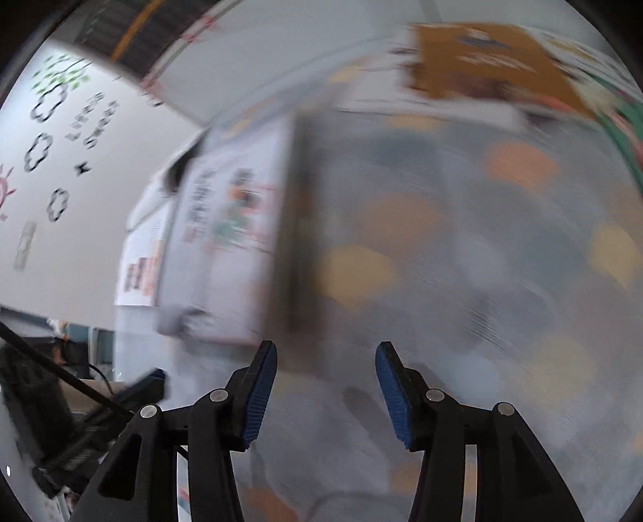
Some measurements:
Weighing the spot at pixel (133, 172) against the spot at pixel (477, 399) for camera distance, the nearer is the spot at pixel (477, 399).
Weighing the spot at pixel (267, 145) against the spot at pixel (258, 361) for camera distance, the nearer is the spot at pixel (258, 361).
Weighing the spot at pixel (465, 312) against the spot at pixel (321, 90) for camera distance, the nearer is the spot at pixel (465, 312).
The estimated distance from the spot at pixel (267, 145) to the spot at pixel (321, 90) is one hundred thirty-five millimetres.
